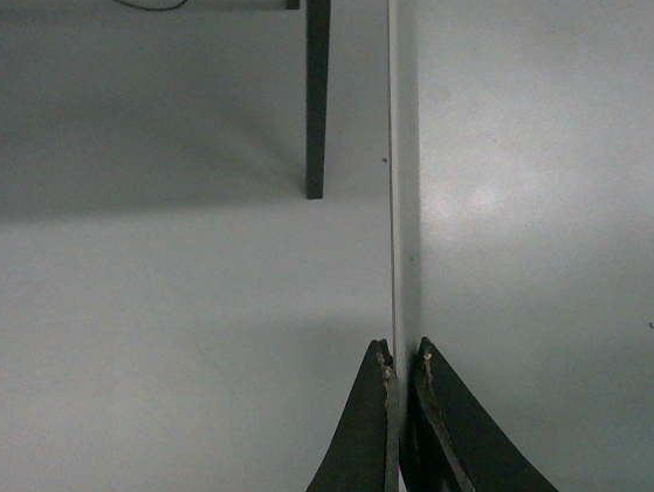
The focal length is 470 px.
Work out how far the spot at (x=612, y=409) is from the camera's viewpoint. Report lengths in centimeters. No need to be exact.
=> It's about 10 cm away.
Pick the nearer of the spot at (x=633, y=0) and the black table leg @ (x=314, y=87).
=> The spot at (x=633, y=0) sits closer.
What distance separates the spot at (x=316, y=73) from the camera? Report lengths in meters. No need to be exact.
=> Roughly 0.81 m.
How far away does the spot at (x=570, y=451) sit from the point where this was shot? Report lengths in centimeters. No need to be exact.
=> About 10 cm from the camera.
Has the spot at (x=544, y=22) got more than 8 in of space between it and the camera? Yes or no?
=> No.
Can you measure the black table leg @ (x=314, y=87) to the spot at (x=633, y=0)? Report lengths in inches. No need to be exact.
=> That's roughly 29 in.
